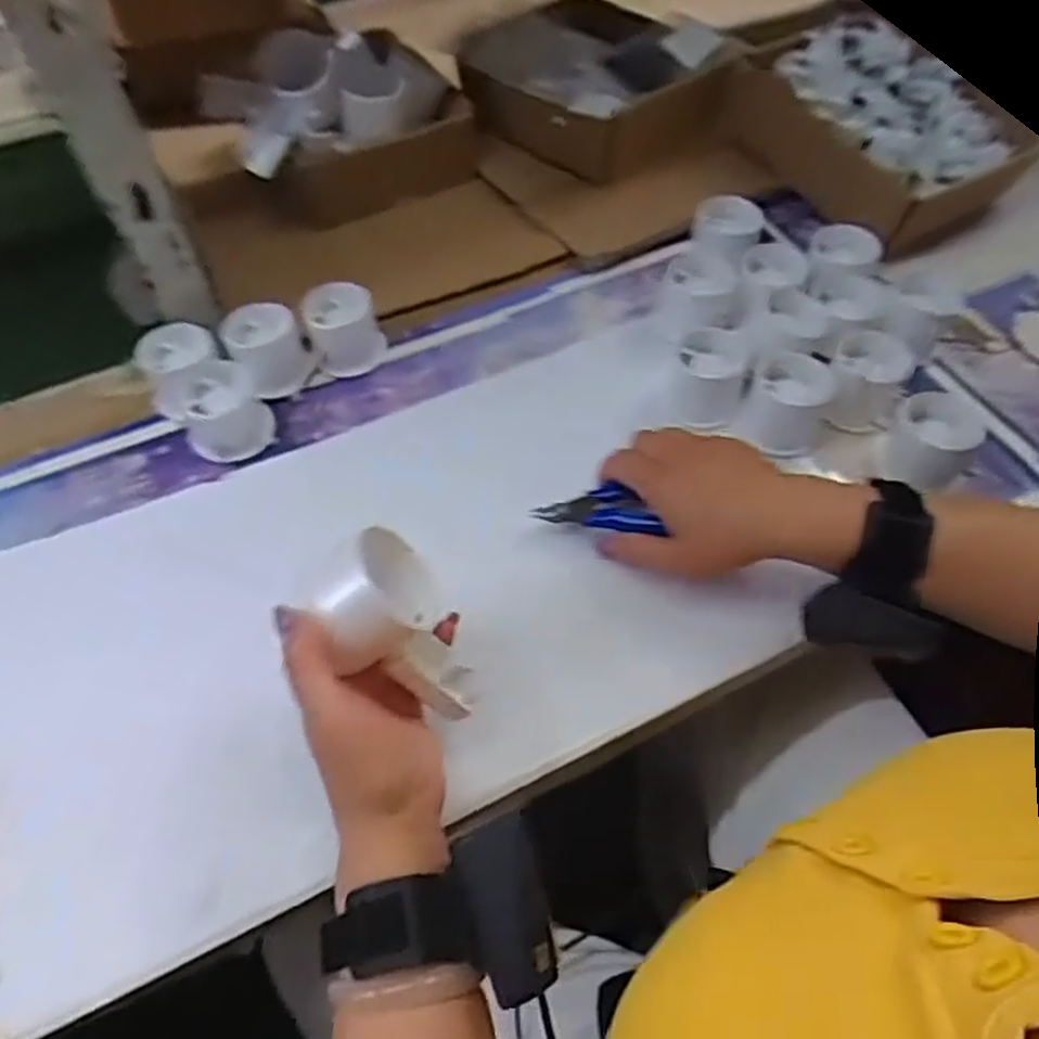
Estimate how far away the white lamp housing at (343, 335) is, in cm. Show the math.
Edge pixels: (328, 283), (358, 376)
Actual span ≈ 7.7 cm
Span in the image = √((358 - 328)² + (376 - 283)²) = 98 px
Focal length ≈ 790 px
Depth = focal length × actual span / span in the image = 790 × 7.7 / 98 = 62.1 cm
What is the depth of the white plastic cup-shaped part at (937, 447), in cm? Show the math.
Edge pixels: (955, 394), (909, 485)
Actual span ≈ 7.1 cm
Span in the image = √((955 - 909)² + (485 - 394)²) = 102 px
Depth = focal length × actual span / span in the image = 790 × 7.1 / 102 = 55.0 cm
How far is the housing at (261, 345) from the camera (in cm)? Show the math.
Edge pixels: (245, 305), (290, 395)
Actual span ≈ 7.7 cm
Span in the image = √((290 - 245)² + (395 - 305)²) = 101 px
Depth = focal length × actual span / span in the image = 790 × 7.7 / 101 = 60.2 cm
